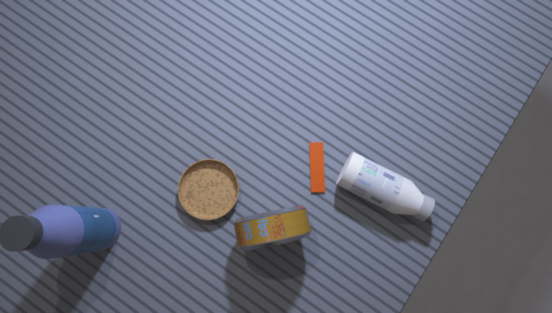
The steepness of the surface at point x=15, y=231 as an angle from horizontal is 0°.
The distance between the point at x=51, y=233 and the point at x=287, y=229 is 22 cm.
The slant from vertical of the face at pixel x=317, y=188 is 90°.
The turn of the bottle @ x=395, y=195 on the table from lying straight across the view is 27°.
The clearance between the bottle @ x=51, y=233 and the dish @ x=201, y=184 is 8 cm.
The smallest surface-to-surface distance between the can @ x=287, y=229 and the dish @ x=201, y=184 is 2 cm.
